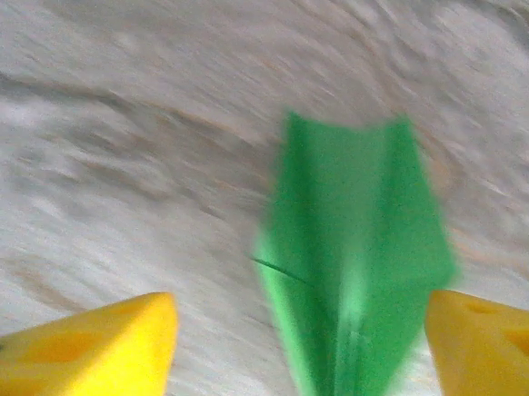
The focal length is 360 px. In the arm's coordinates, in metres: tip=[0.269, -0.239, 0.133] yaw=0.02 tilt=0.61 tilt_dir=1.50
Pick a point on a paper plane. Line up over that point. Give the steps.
Paper plane: pixel (359, 251)
Spot straight below the gripper: (287, 269)
Offset right in the image ≈ 0.042 m
Offset up in the image ≈ 0.011 m
Image right, in the arm's axes = (cos(yaw), sin(yaw)) = (cos(0.02), sin(0.02)) = (1.000, 0.020)
Image up, in the arm's axes = (-sin(yaw), cos(yaw)) = (-0.020, 1.000)
Move = offset right * image right + offset up * image up = 0.042 * (1.000, 0.020) + 0.011 * (-0.020, 1.000) = (0.042, 0.012) m
Goal = tip + move = (0.269, -0.239) + (0.042, 0.012) = (0.311, -0.227) m
Length of the move = sqrt(0.042^2 + 0.012^2) = 0.044 m
Lined up already (within 0.02 m)? 0.044 >= 0.02, so no
